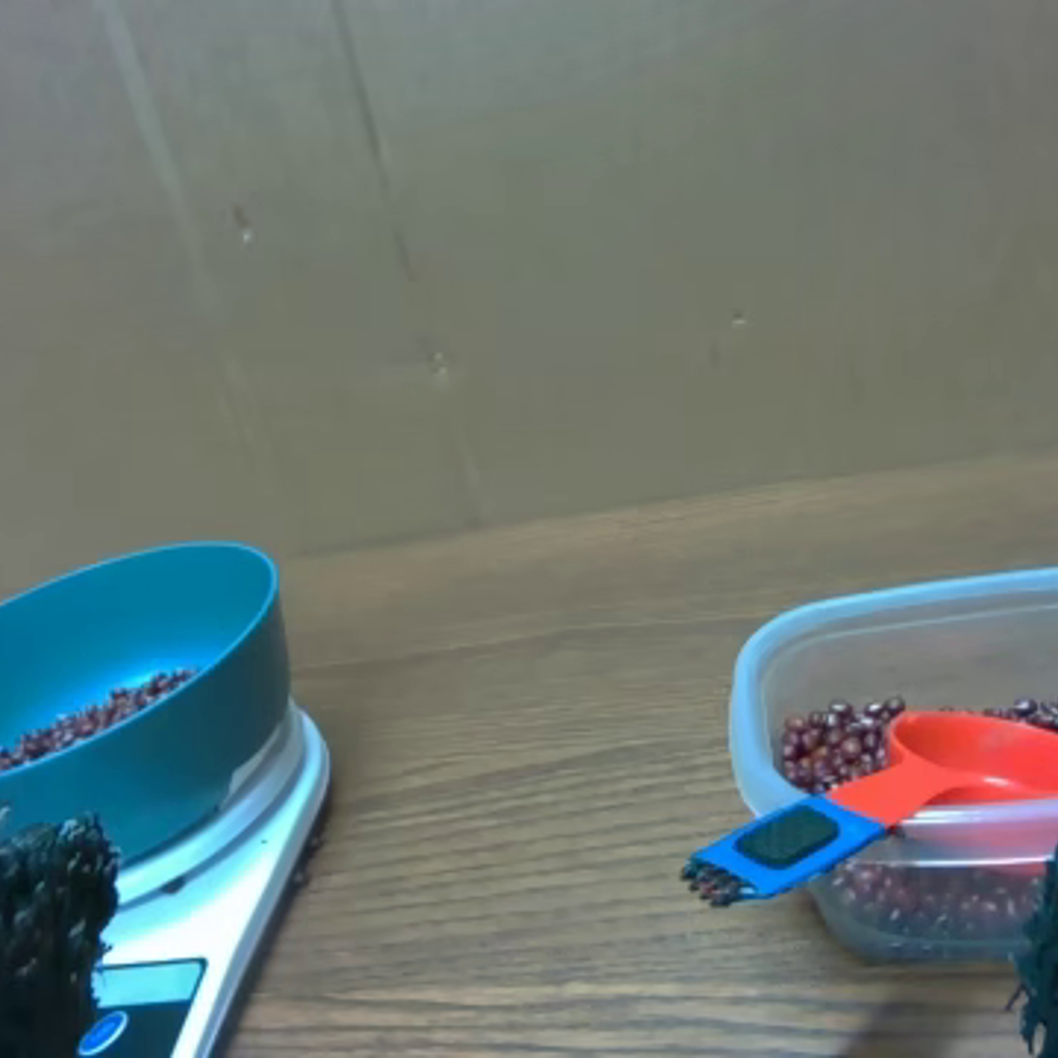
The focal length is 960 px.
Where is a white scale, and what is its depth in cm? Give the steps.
Location: (201, 894)
Opposite edges: (145, 858), (270, 922)
Apparent span = sqrt((270 - 145)**2 + (922 - 858)**2) = 140 px
True span ~ 5.2 cm
Depth = focal length * true span / apparent span = 960 * 5.2 / 140 = 35.7 cm
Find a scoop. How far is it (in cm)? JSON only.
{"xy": [974, 759], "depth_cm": 28.2}
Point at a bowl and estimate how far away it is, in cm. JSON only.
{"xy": [168, 606], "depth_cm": 44.5}
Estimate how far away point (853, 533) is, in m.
0.542
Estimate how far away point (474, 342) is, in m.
0.607
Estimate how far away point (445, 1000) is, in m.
0.312
